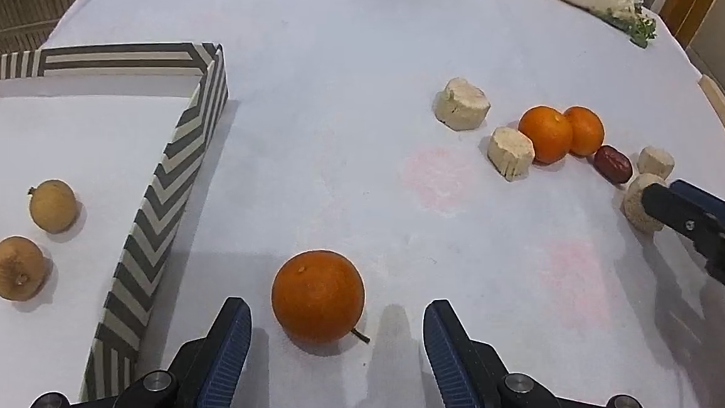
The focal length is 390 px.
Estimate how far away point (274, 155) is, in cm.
18.5
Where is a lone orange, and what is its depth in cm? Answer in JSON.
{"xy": [317, 304], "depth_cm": 11.9}
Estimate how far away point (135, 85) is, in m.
0.195
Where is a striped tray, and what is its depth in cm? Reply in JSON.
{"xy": [165, 177], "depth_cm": 13.3}
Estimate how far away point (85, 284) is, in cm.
13.6
